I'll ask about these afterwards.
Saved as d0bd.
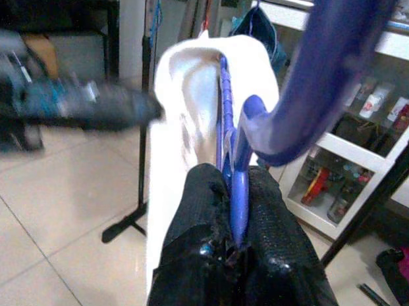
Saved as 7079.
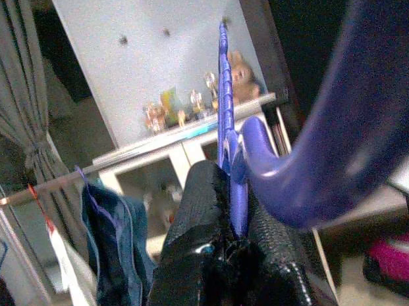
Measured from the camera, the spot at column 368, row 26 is 4.1cm away.
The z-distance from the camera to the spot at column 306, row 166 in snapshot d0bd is 114.5cm.
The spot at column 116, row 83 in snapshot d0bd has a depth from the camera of 14.2cm.
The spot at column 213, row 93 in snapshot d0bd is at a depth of 16.9cm.
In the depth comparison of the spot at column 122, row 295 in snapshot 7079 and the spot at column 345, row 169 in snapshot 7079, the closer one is the spot at column 345, row 169 in snapshot 7079.
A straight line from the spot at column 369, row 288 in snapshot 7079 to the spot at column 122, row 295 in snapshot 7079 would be 79.1cm long.
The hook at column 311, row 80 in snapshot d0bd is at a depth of 4.5cm.
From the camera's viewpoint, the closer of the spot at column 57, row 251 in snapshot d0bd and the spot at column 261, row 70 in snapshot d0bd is the spot at column 261, row 70 in snapshot d0bd.
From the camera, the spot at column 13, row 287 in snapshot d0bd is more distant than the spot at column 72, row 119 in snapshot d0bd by 65.7cm.
